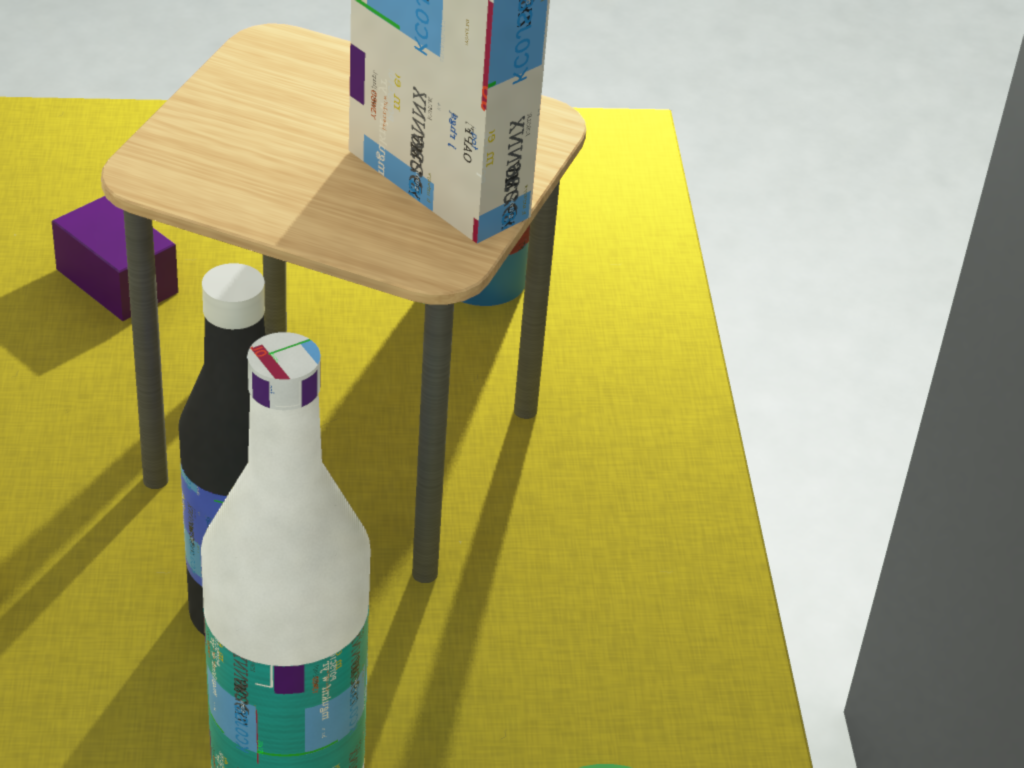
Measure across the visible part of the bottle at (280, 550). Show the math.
True size ≈ 7.5 cm
Edge pixels: (201, 550), (369, 550)
Size in pixels = 369 - 201 = 168 px
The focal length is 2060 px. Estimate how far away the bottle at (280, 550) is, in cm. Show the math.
Distance from the camera = focal length * true size / size in pixels = 2060 * 7.5 / 168 = 92.0 cm
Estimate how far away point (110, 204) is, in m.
1.351
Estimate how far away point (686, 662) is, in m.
1.141
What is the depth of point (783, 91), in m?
2.912
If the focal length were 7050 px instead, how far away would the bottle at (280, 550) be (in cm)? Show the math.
Distance from the camera = focal length * true size / size in pixels = 7050 * 7.5 / 168 = 314.7 cm
